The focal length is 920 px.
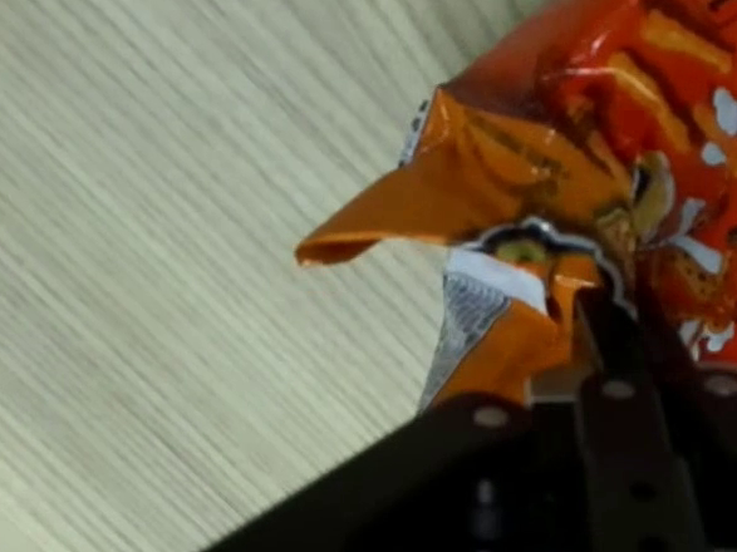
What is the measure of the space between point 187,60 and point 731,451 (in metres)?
0.159

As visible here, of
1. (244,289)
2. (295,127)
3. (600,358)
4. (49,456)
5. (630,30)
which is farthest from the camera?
(49,456)

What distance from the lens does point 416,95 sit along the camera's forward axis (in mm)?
211

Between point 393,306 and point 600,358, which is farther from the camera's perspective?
point 393,306

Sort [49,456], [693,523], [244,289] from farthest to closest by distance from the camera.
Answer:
1. [49,456]
2. [244,289]
3. [693,523]

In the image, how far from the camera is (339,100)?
21.5 centimetres

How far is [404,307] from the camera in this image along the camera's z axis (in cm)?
23.4

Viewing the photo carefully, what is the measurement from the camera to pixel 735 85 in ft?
0.506

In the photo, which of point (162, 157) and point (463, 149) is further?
point (162, 157)

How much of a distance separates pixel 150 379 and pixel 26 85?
8.3 cm

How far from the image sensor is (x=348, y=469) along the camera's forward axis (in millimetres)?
109

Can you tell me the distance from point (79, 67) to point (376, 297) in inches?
3.56

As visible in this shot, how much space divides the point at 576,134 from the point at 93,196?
135mm

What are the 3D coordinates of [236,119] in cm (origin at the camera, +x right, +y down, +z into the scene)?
(-3.1, -3.8, 22.2)

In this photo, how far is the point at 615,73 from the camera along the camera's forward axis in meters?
0.151

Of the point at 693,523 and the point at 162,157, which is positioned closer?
the point at 693,523

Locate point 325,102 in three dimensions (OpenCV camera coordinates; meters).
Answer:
(-0.010, -0.041, 0.216)

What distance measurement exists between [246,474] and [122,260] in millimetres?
71

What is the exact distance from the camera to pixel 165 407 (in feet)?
0.860

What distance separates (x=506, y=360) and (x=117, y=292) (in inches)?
5.28

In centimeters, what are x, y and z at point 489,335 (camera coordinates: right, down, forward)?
(2.0, 1.0, 15.2)

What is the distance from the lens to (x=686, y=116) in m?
0.154

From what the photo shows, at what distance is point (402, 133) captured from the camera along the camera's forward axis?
0.215m
